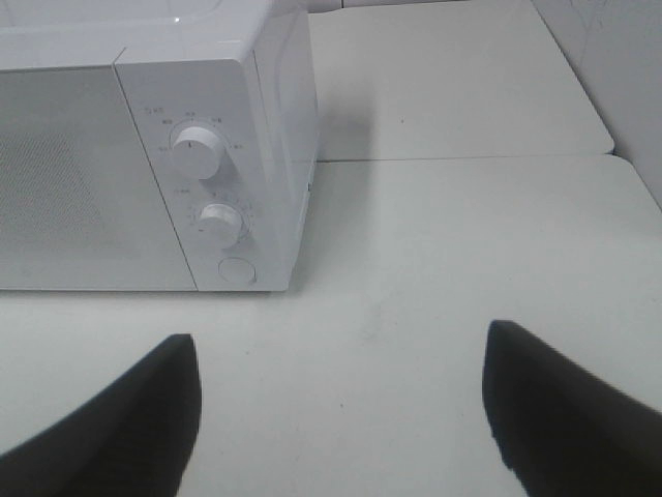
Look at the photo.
What distance separates point (x=550, y=369) from point (x=320, y=311)? Measure in m. Tell me briefly. Just about 0.398 m.
Out of point (x=305, y=59) and point (x=539, y=321), which is closer in? Tell me briefly. point (x=539, y=321)
Can you tell how far point (x=443, y=316) is from the camera? Measure in m. Tell me briefly. Approximately 0.483 m.
Distance, point (x=443, y=316) to point (x=248, y=462)? Measure in m. Tell me briefly. Looks like 0.212 m.
Hey, which is nearer the camera, point (x=248, y=462) or point (x=320, y=311)? Tell me briefly. Going with point (x=248, y=462).
How far is it from point (x=539, y=321) over to point (x=89, y=118)? Measure in m. Tell me briefly. About 0.419 m, straight-line.
Between point (x=550, y=369) and point (x=89, y=118), which is further from where the shot was taken? Tell me briefly. Point (x=89, y=118) is the farther one.
